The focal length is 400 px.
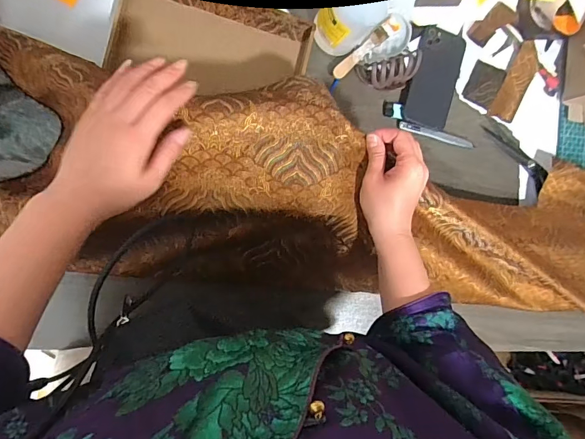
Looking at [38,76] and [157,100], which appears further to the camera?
[38,76]

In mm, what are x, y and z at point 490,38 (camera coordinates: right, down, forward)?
(343, -315, 703)

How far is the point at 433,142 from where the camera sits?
0.712m

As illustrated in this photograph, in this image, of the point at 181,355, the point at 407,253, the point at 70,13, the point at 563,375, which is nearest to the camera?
the point at 181,355

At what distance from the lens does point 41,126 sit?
1.823ft

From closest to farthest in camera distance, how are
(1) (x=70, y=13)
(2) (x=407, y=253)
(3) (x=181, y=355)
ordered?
(3) (x=181, y=355), (2) (x=407, y=253), (1) (x=70, y=13)

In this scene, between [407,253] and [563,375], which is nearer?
[407,253]

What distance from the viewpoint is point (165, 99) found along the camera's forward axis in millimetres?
366

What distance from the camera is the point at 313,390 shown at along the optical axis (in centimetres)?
24.9

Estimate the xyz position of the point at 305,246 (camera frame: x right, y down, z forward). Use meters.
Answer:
(0.016, 0.034, 0.507)

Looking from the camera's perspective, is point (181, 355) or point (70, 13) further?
point (70, 13)

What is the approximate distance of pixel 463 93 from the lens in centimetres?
71.2

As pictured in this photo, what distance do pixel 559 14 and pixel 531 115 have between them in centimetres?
17.0

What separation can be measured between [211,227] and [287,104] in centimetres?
16.4

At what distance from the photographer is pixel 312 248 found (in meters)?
0.509

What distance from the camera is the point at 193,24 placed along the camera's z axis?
593mm

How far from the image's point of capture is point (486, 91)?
717 millimetres

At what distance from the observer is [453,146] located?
718mm

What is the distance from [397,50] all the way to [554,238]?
0.424 meters

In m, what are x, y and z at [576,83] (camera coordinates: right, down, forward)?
(0.504, -0.242, 0.720)

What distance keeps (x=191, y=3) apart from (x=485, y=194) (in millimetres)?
594

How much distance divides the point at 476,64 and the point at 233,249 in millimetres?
550

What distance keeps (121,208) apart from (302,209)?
19.3 cm
